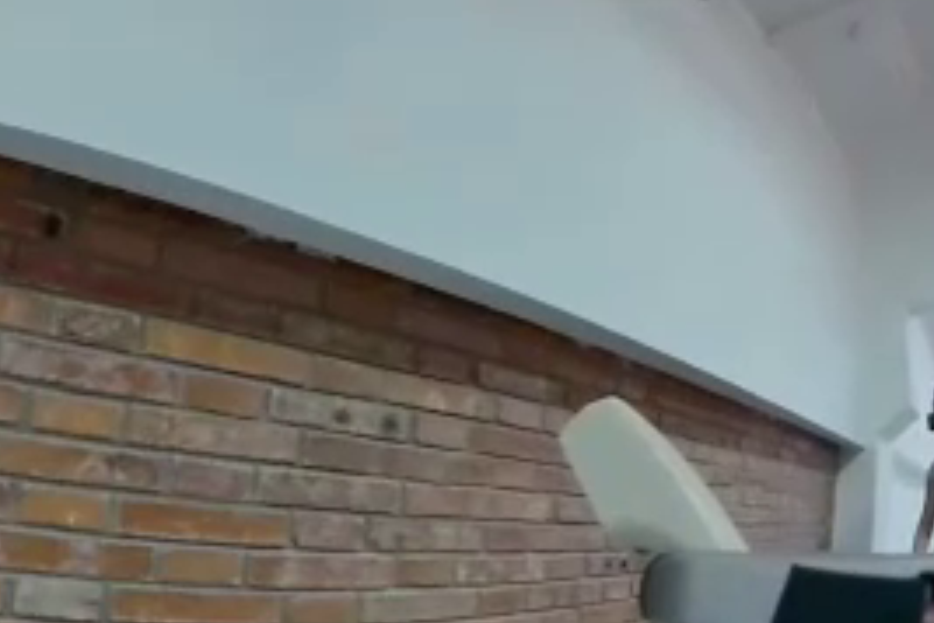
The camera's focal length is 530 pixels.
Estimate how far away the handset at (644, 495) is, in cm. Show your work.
Real span ~ 3.6 cm
Edge pixels: (606, 527), (688, 460)
Span in the image = sqrt((688 - 606)**2 + (527 - 460)**2) = 106 px
Depth = focal length * real span / span in the image = 530 * 3.6 / 106 = 18.0 cm
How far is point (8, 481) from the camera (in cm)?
55.2
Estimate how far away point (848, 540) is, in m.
2.10
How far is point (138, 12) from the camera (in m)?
0.53
